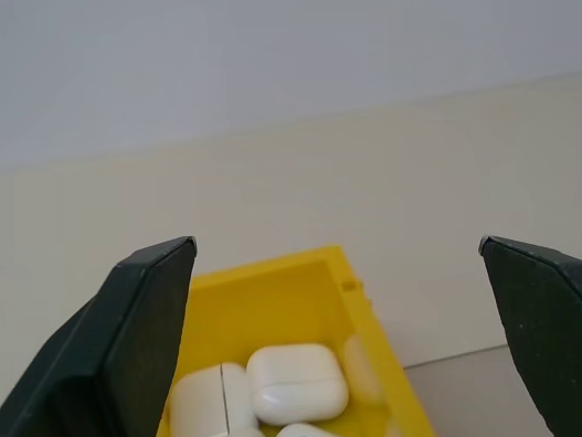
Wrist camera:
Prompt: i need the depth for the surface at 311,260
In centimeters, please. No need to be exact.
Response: It's roughly 22 centimeters from the lens.

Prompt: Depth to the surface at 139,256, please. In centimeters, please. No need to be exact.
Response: Around 8 centimeters.

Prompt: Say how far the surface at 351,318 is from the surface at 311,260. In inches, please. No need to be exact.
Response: Somewhere around 2 inches.

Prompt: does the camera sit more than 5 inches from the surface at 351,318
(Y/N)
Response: Y

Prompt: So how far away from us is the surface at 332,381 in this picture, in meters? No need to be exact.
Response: Its depth is about 0.21 meters.

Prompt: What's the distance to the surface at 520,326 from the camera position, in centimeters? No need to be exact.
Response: Depth: 9 centimeters.

